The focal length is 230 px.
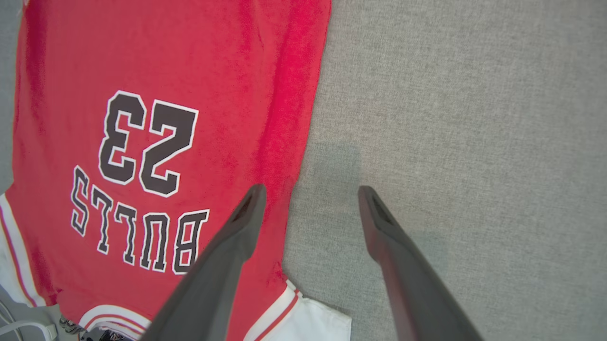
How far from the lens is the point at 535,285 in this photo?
0.17m

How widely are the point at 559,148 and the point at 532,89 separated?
0.05 meters

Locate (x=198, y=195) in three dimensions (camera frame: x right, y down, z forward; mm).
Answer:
(-84, 21, 187)

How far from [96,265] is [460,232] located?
31.0 cm

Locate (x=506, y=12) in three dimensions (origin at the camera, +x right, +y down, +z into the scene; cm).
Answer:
(14.4, -11.2, 15.6)

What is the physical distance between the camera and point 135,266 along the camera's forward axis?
0.20 metres

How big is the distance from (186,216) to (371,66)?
18.5cm

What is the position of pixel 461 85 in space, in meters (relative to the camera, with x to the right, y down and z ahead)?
(0.112, -0.060, 0.161)

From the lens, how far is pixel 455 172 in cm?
16.4

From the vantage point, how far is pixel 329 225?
6.91 inches

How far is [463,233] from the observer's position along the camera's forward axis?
0.17 m

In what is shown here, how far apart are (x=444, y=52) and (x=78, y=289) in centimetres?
38.6

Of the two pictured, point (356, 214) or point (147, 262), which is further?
point (147, 262)

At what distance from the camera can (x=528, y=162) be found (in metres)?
0.16

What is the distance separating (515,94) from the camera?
0.16 meters

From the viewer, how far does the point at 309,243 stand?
178mm

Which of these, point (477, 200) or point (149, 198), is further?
point (149, 198)

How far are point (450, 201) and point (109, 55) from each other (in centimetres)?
29.4

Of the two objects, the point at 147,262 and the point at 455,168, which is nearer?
the point at 455,168

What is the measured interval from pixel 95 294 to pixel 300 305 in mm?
203

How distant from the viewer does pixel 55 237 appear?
0.21 m
